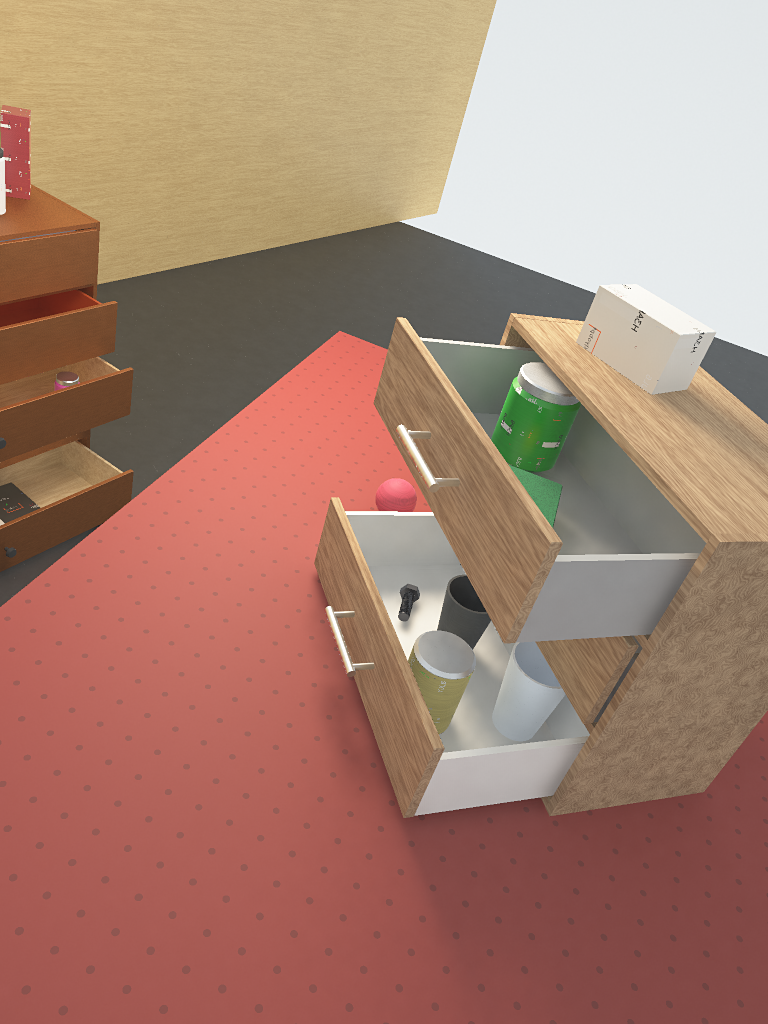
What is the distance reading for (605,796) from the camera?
3.146ft

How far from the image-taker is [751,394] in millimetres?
4665

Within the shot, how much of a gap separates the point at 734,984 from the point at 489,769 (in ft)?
1.055

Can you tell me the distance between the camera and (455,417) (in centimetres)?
83.1

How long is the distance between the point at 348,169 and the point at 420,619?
4321mm

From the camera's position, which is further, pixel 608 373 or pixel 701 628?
pixel 608 373

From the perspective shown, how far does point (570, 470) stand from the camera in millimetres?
1023

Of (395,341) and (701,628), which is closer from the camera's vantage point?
(701,628)

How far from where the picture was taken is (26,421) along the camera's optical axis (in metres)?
2.051

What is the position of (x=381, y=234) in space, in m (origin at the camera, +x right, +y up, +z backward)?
(-0.016, 1.789, -5.326)

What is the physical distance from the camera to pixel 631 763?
0.926 m

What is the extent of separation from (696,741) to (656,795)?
0.104 metres

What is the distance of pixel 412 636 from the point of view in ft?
3.639

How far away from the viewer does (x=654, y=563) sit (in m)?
0.735

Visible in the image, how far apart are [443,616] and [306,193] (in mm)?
4110

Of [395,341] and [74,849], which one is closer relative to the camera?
[74,849]

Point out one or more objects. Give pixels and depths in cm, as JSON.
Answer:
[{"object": "can", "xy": [442, 673], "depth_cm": 91.4}, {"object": "ball", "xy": [396, 496], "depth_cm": 129.2}]

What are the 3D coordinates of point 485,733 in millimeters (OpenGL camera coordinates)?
(123, -269, -1005)
